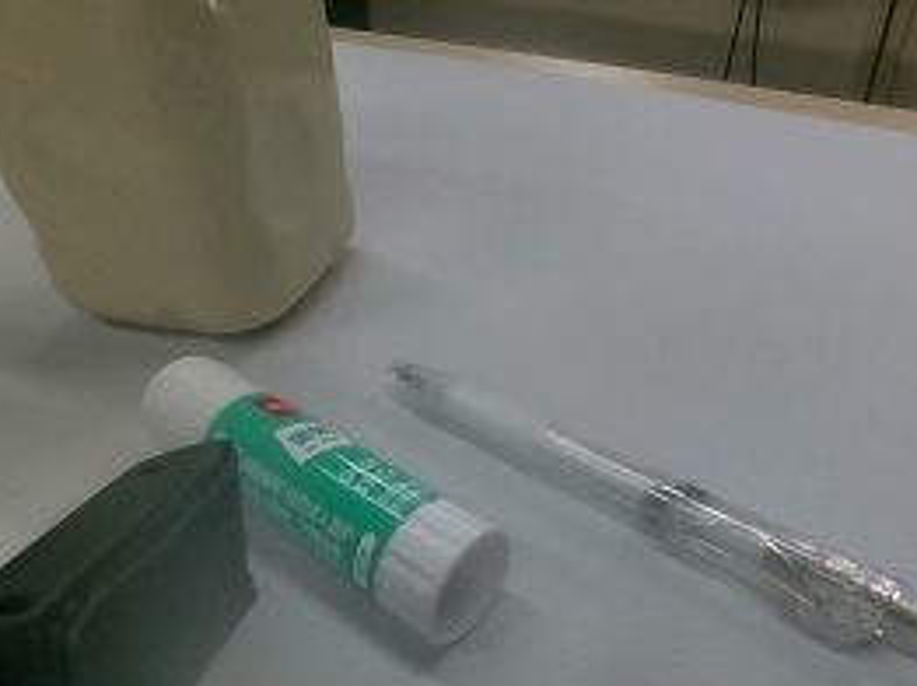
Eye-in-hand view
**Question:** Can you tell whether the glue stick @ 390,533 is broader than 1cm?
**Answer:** yes

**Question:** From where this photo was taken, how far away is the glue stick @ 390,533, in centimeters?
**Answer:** 14cm

